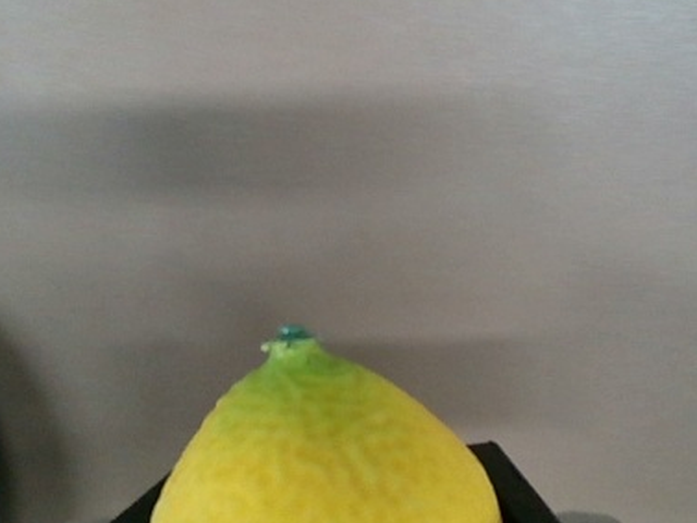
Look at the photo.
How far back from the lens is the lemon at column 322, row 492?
0.103 m.
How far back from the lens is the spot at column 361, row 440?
0.110 m.
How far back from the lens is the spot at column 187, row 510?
0.109 m.
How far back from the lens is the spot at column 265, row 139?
0.227 m.
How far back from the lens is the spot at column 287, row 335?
0.137 m.
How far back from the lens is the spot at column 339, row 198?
0.229 m.
